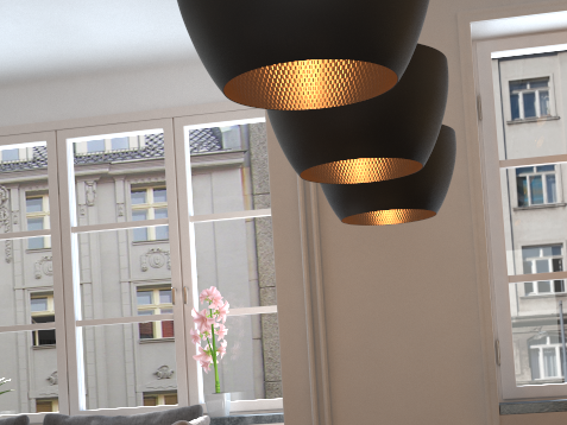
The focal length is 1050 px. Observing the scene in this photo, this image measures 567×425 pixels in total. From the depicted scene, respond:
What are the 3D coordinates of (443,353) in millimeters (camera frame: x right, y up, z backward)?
(697, -610, -4519)

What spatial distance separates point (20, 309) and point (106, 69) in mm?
59217

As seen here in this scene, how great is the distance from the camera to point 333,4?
1.50 meters

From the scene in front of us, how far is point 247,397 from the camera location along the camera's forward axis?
59041mm

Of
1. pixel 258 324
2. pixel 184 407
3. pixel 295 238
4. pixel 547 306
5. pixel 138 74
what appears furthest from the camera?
pixel 258 324

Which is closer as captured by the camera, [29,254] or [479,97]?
[479,97]

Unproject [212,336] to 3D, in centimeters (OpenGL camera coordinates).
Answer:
(-38, -65, -551)

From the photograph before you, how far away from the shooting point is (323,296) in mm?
4654

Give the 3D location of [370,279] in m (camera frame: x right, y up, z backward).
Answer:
(0.38, -0.30, -4.63)

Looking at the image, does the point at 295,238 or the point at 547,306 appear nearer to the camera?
the point at 295,238

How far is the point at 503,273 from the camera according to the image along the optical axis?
4.75 meters

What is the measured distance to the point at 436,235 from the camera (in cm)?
460

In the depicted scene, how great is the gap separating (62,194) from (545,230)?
1988 inches

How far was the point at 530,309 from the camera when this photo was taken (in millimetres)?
53790

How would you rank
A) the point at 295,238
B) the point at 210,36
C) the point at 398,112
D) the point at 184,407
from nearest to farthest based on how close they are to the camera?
the point at 210,36
the point at 398,112
the point at 295,238
the point at 184,407

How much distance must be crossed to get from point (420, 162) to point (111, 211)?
61489 millimetres

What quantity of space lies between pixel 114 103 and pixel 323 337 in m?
2.14

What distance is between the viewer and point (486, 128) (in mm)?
4866

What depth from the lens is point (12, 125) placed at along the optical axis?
6089mm

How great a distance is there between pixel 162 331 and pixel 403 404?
188ft

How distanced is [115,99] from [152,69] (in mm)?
266

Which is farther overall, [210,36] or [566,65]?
[566,65]

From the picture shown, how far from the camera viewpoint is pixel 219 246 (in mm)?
61043
